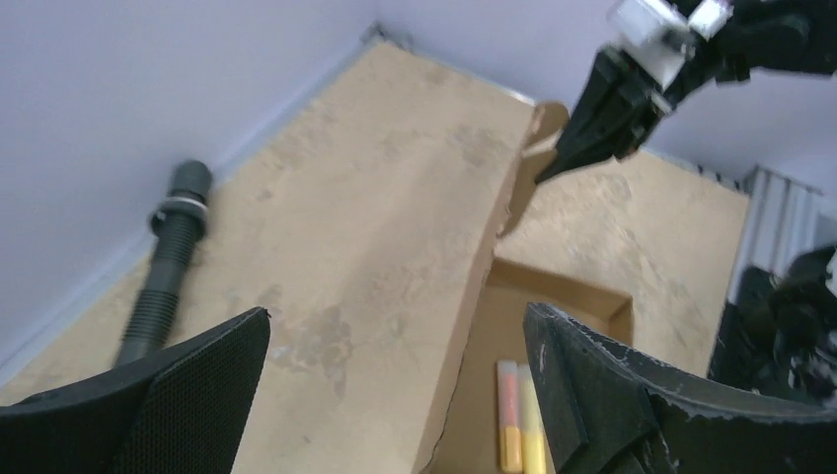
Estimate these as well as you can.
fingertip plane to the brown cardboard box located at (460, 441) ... 0.06 meters
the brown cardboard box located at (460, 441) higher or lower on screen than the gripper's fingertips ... lower
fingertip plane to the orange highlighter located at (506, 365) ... 0.15 meters
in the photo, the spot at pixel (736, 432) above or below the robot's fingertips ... below
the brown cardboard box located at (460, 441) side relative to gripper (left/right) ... right
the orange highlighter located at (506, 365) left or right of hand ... right
